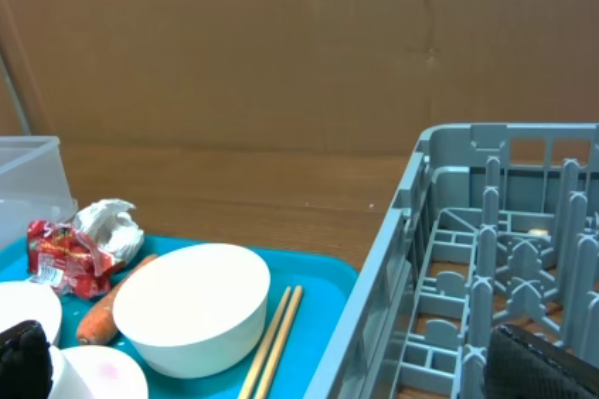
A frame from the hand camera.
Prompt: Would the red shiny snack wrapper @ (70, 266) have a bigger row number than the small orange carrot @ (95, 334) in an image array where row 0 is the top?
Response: No.

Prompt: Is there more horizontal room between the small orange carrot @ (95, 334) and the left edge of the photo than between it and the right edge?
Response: No.

